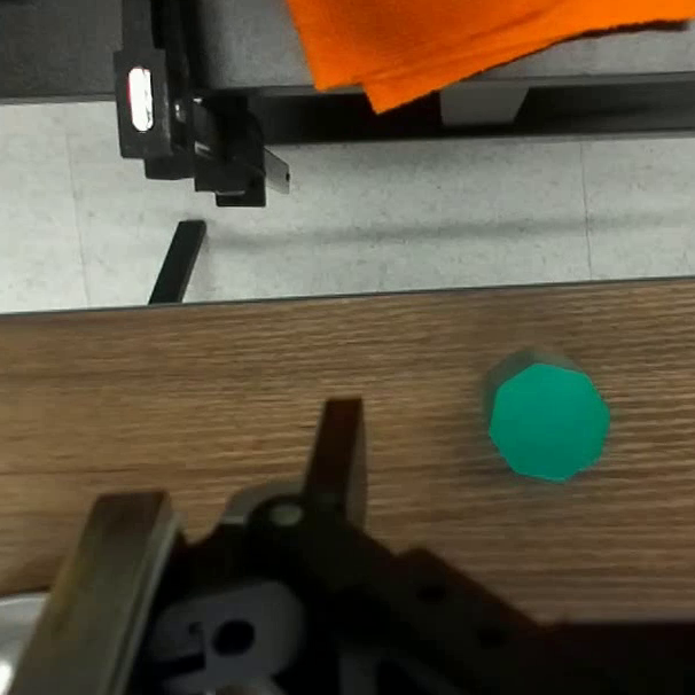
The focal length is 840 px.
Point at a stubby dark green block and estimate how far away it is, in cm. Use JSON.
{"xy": [544, 401], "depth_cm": 28.9}
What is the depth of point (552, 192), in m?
1.001
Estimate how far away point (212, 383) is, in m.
0.323
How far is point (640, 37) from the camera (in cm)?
30.2
